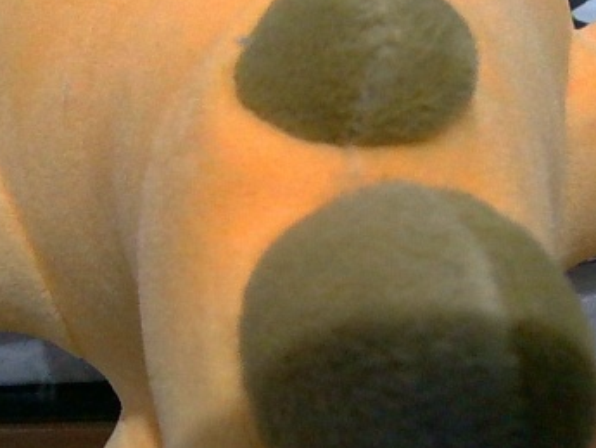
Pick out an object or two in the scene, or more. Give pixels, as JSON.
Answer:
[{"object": "yellow-orange plush animal", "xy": [215, 179]}]

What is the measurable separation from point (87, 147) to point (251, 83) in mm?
36

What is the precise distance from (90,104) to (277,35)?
0.121ft

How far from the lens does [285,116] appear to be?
0.061 m

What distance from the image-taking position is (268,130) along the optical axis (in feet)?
0.203

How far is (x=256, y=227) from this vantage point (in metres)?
0.059

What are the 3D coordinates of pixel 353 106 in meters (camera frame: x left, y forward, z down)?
(-0.005, 0.059, -0.010)

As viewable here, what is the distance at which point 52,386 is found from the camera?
243 mm

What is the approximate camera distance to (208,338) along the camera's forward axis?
59 millimetres

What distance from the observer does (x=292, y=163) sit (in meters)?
0.060

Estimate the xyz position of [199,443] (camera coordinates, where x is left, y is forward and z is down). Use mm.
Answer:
(9, 59, 19)

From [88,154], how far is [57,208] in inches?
0.52

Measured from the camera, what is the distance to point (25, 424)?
24.8cm

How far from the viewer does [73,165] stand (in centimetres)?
9.3
